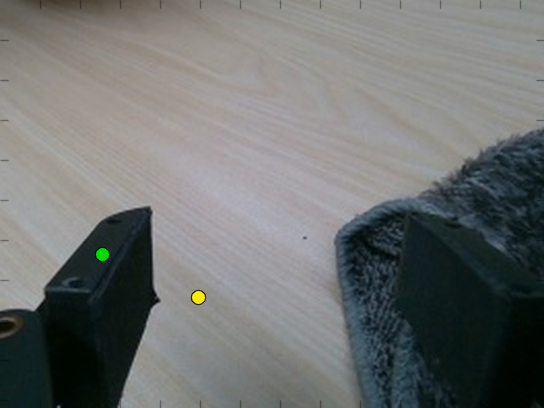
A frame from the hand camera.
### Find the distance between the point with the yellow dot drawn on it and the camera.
14.9 cm.

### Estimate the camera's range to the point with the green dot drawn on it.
7.6 cm.

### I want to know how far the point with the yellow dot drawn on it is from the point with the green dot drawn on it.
7.7 cm.

